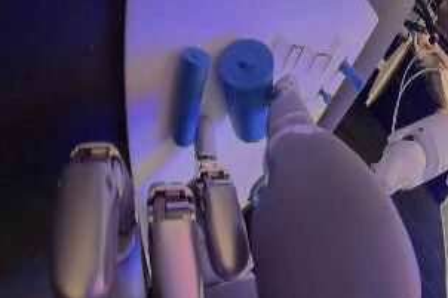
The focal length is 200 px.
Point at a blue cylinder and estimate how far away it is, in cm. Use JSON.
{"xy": [193, 67], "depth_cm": 8.8}
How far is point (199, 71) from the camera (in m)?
0.091
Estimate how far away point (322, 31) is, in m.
0.184
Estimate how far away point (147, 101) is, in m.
0.098
